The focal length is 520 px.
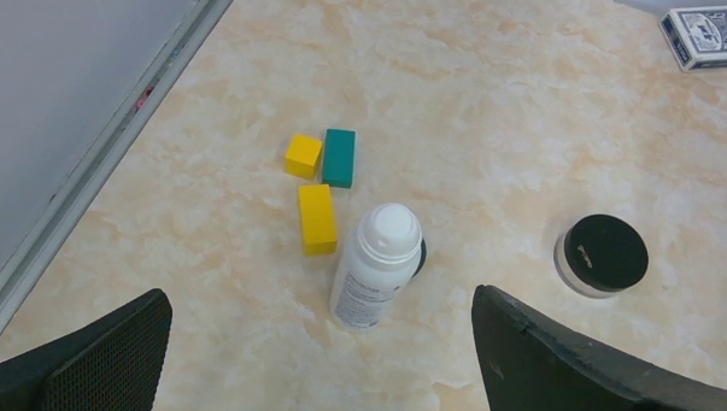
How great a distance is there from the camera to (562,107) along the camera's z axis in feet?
1.67

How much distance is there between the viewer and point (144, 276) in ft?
1.26

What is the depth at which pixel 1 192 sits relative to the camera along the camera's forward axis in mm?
392

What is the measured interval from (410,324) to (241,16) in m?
0.34

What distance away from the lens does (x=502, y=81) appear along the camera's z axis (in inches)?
20.29

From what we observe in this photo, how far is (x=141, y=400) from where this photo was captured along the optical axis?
0.388ft

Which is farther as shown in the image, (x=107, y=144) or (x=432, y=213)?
(x=107, y=144)

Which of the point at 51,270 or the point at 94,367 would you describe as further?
the point at 51,270

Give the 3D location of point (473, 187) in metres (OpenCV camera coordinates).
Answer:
(0.093, -0.015, 0.458)

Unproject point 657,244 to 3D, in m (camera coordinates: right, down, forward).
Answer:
(0.246, 0.033, 0.456)

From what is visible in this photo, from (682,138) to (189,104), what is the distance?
45.6cm

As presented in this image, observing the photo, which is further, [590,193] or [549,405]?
[590,193]

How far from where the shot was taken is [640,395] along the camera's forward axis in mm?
74

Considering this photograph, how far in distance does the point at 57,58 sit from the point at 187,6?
0.19 meters

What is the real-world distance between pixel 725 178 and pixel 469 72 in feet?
0.81

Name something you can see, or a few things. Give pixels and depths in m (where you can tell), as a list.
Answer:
- white bottle (377, 265): 0.273 m
- teal block (339, 157): 0.439 m
- dark disc (423, 256)

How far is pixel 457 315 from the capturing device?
1.330ft

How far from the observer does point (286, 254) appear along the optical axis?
40.9 cm
